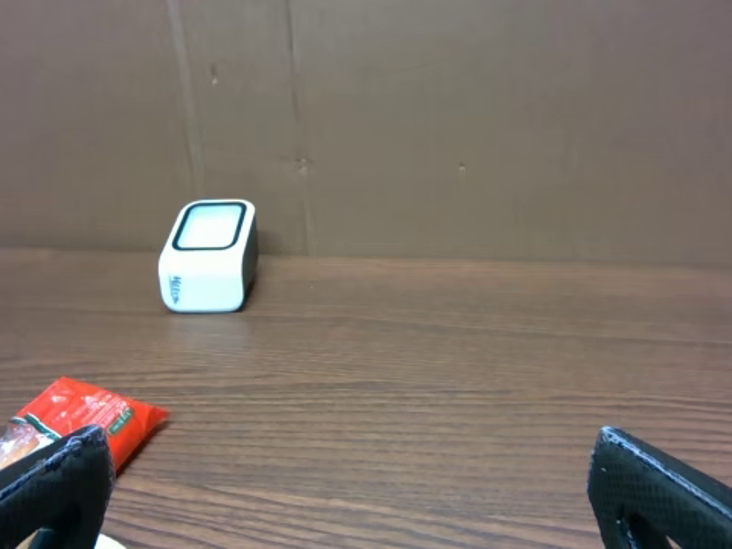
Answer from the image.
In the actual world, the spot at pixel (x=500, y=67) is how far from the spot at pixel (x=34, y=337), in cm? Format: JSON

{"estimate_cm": 57.2}

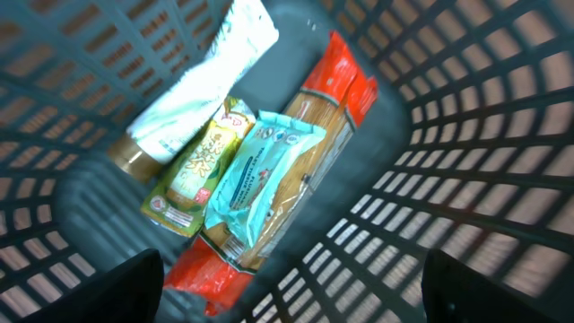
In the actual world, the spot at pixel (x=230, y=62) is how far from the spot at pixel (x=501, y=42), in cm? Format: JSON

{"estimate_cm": 22.6}

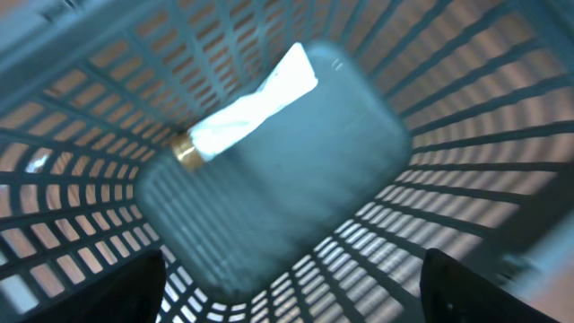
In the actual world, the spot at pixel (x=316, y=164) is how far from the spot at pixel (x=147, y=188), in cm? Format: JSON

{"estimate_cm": 23.2}

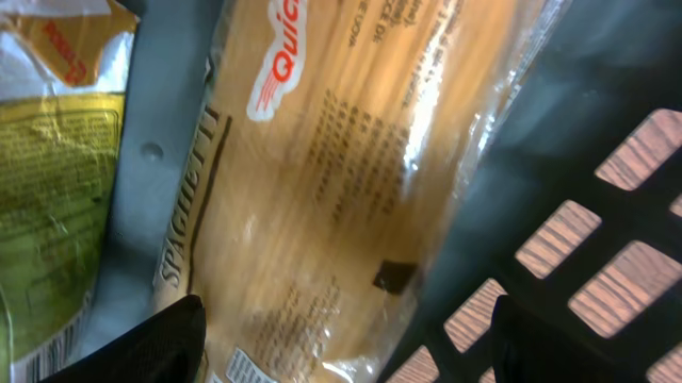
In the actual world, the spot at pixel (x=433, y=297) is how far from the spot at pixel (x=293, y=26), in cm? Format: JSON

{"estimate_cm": 11.1}

